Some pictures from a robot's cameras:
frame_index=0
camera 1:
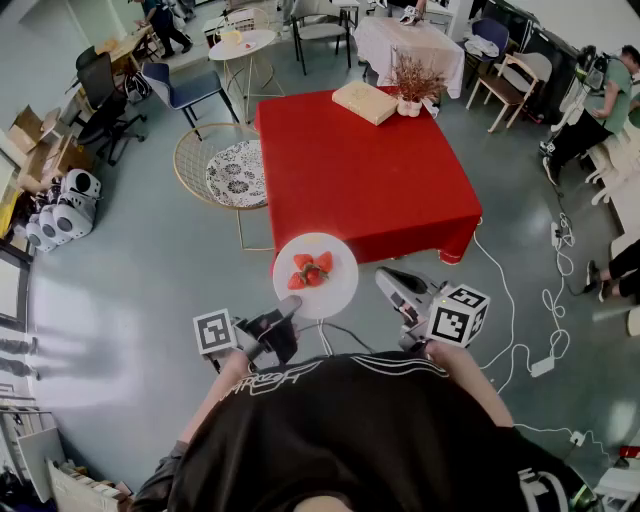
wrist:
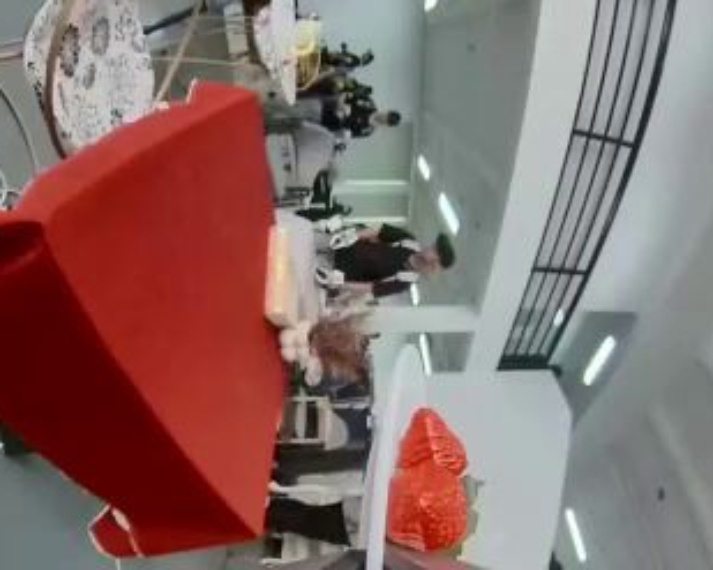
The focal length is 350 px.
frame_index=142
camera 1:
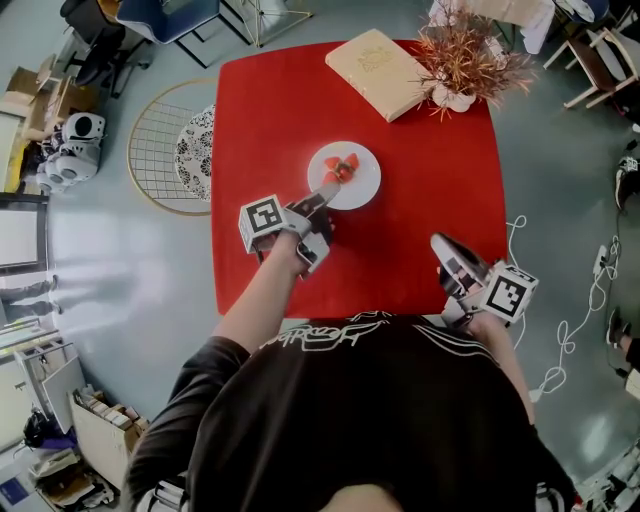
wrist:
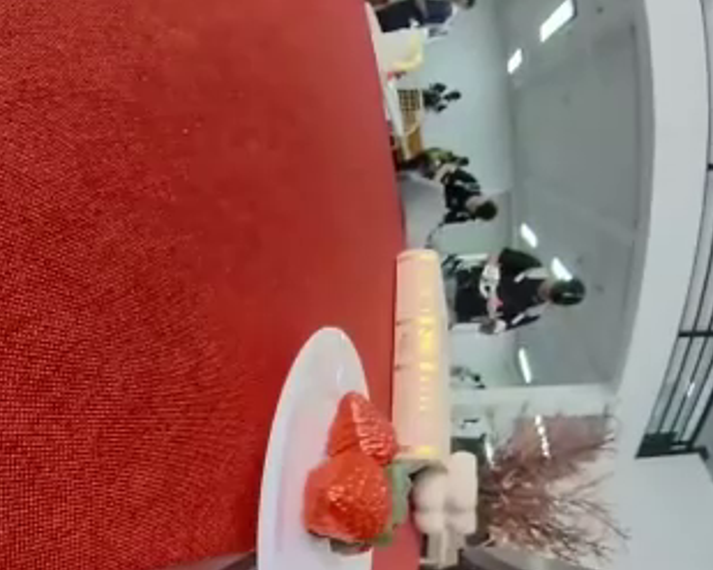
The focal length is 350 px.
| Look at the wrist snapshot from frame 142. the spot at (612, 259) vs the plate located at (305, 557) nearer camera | plate located at (305, 557) |
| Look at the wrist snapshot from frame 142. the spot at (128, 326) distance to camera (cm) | 7 |
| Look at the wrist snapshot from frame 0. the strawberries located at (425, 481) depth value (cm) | 10 |
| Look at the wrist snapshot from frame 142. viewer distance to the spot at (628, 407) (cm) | 275 |
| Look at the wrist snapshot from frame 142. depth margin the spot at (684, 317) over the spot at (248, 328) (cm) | 234 |
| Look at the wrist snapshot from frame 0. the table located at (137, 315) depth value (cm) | 32 |
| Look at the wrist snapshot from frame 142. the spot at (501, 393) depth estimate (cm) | 329 |
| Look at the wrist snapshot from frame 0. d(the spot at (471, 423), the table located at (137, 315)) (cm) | 398 |
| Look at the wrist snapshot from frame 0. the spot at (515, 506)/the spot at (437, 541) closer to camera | spot at (437, 541) |
